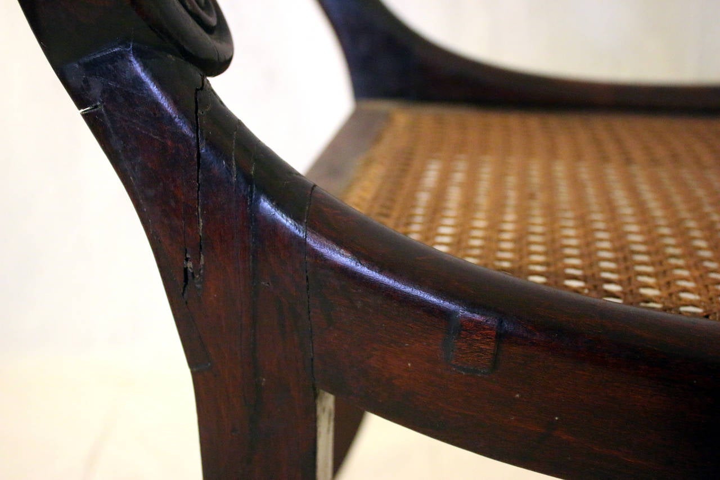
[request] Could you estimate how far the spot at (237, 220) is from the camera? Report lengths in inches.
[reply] 11.5 in
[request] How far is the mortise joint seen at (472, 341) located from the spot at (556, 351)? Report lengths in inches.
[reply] 0.8 in
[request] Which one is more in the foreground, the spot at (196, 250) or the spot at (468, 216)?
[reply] The spot at (196, 250)
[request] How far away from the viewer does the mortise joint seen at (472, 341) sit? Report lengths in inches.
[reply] 11.6 in
